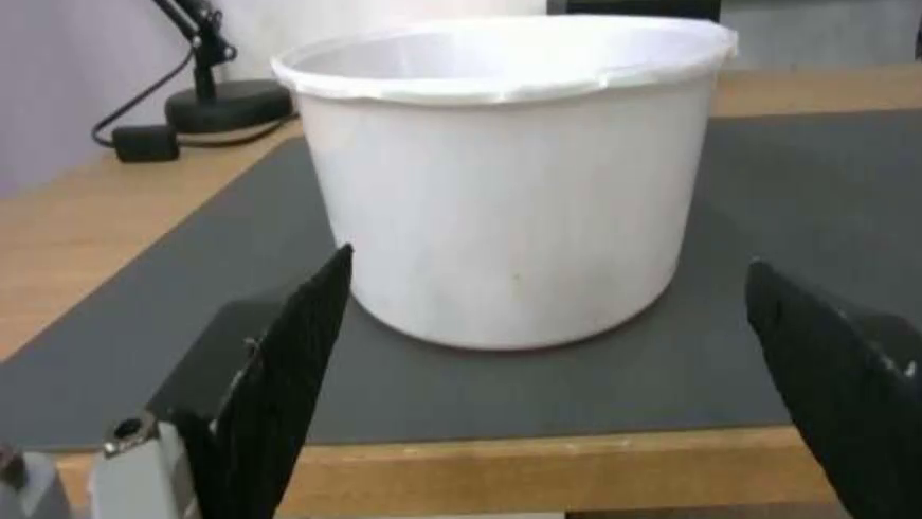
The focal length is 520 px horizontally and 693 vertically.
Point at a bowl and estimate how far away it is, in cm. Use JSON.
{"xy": [508, 179], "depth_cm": 19.8}
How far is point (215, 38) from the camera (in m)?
0.623
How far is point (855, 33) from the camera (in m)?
2.867
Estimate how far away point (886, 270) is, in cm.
27.2
